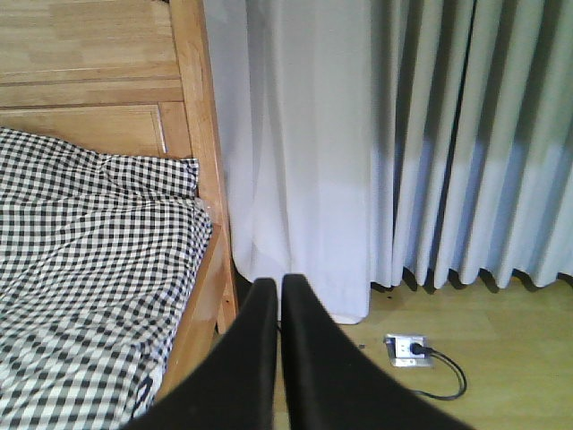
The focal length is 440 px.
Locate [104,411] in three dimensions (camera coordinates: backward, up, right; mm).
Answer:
(-559, -268, -215)

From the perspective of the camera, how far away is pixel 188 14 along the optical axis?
0.966m

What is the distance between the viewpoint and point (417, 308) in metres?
1.461

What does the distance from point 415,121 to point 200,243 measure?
0.681 m

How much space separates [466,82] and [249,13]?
0.589 metres

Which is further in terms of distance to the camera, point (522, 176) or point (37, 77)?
point (522, 176)

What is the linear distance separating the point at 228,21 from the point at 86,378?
2.826 ft

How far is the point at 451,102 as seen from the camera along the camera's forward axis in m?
1.212

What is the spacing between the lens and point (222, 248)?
3.950 ft

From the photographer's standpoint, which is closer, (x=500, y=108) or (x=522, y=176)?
(x=500, y=108)

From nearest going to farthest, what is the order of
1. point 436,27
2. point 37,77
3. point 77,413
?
point 77,413, point 37,77, point 436,27

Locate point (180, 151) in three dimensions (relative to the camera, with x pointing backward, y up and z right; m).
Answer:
(-1.119, 0.113, -0.243)

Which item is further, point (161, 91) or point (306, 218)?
point (306, 218)

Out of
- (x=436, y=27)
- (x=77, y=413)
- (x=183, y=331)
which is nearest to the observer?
(x=77, y=413)

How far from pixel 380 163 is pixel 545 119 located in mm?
447

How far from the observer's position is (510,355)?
1.281 m

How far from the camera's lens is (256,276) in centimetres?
125.2

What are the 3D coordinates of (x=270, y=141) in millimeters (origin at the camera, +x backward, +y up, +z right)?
(-1179, 145, -17)

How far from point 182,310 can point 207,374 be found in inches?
31.28

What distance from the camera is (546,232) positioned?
141.1cm

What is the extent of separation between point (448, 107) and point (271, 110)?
0.487 meters

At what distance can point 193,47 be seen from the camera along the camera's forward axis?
3.265 feet

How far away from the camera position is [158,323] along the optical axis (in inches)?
28.64
